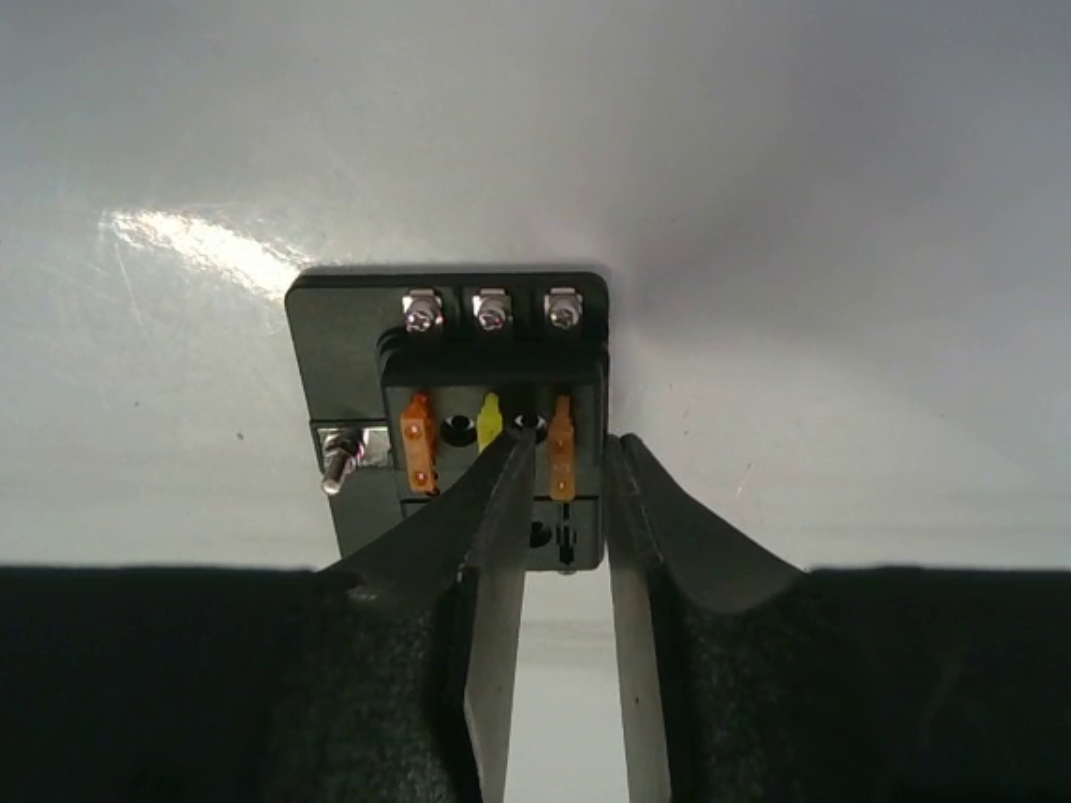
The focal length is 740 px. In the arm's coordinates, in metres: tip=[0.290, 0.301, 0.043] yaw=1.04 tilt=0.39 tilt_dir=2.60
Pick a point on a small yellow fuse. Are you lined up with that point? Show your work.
Small yellow fuse: pixel (491, 414)
Spot straight below the gripper: (555, 429)
Offset right in the image ≈ -0.013 m
Offset up in the image ≈ 0.004 m
Image right, in the arm's axes = (cos(yaw), sin(yaw)) = (cos(1.04), sin(1.04)) = (0.506, 0.862)
Image up, in the arm's axes = (-sin(yaw), cos(yaw)) = (-0.862, 0.506)
Move = offset right × image right + offset up × image up = -0.013 × (0.506, 0.862) + 0.004 × (-0.862, 0.506) = (-0.010, -0.009) m
Target = tip + move = (0.290, 0.301) + (-0.010, -0.009) = (0.280, 0.292) m
Length of the move = √((-0.010)² + (-0.009)²) = 0.013 m
Lined up (within 0.02 m)? 0.013 < 0.02, so yes
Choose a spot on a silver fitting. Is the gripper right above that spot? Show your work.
Silver fitting: pixel (420, 302)
Spot straight below the gripper: (555, 429)
Offset right in the image ≈ -0.029 m
Offset up in the image ≈ 0.022 m
Image right, in the arm's axes = (cos(yaw), sin(yaw)) = (cos(1.04), sin(1.04)) = (0.506, 0.862)
Image up, in the arm's axes = (-sin(yaw), cos(yaw)) = (-0.862, 0.506)
Move = offset right × image right + offset up × image up = -0.029 × (0.506, 0.862) + 0.022 × (-0.862, 0.506) = (-0.034, -0.014) m
Target = tip + move = (0.290, 0.301) + (-0.034, -0.014) = (0.256, 0.287) m
Length of the move = √((-0.034)² + (-0.014)²) = 0.037 m
Lined up (within 0.02 m)? 0.037 ≥ 0.02, so no
